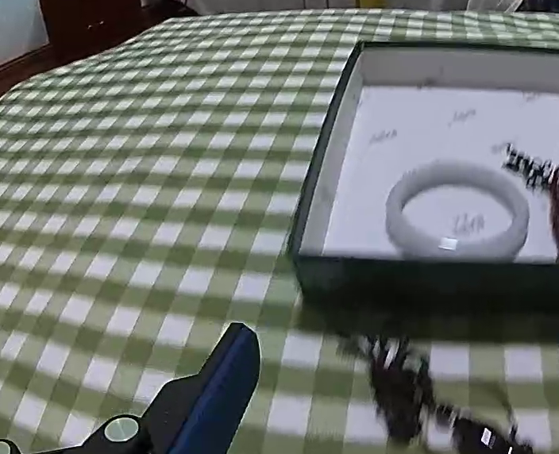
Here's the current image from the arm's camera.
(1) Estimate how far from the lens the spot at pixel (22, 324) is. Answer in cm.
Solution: Around 22.6 centimeters.
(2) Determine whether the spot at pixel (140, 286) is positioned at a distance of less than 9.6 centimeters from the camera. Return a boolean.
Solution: False
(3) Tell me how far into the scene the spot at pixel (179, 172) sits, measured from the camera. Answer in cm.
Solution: Around 29.9 centimeters.
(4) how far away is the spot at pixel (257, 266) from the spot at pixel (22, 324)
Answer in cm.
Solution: Around 13.1 centimeters.
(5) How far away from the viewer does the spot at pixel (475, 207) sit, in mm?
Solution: Around 231 millimeters.
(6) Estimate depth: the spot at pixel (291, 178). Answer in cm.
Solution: Around 27.6 centimeters.
